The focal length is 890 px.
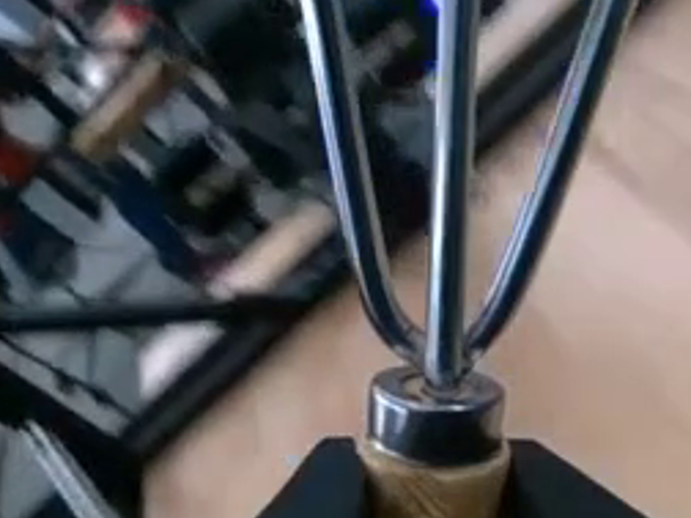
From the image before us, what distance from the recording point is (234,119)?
54.8 centimetres

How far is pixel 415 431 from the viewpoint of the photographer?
0.091 meters

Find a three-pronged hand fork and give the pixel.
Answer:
(440, 168)

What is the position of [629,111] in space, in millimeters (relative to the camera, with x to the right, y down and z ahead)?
(200, -104, 636)

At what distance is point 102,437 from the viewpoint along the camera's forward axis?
786mm

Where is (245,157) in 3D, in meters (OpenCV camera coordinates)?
(-0.062, -0.062, 0.560)

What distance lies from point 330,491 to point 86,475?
72.5cm

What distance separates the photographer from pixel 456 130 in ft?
0.293

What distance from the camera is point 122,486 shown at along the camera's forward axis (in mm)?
781

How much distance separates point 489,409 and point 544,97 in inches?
26.10

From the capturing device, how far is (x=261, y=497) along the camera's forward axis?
64.6 centimetres

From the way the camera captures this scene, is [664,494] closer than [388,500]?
No

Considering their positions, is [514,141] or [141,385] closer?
[514,141]

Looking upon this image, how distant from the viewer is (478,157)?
73.2 centimetres

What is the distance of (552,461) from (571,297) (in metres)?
0.471

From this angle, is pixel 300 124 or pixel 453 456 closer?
pixel 453 456

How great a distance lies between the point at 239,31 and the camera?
546 mm

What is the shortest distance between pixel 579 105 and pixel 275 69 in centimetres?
45.8
